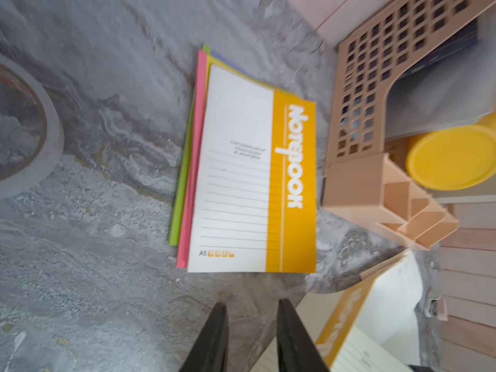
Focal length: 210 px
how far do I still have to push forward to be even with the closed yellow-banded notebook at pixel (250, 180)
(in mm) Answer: 140 mm
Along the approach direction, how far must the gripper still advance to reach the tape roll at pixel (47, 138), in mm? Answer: 82 mm
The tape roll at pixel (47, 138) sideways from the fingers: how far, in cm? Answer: Left 14.3 cm
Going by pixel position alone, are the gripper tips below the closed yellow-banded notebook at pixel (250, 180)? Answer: Yes
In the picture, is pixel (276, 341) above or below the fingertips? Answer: Below
